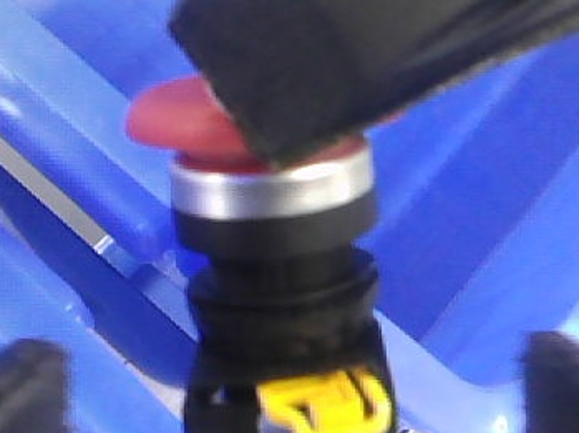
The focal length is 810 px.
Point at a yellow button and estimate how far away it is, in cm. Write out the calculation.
Location: (340, 408)
Edges: (270, 420), (391, 402)
Span in the image = sqrt((391 - 270)**2 + (420 - 402)**2) = 122 px
Physical span ~ 1.6 cm
Distance from the camera = focal length * physical span / span in the image = 810 * 1.6 / 122 = 10.6 cm
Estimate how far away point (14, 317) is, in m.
0.19
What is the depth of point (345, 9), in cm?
9.1
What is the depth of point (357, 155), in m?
0.11
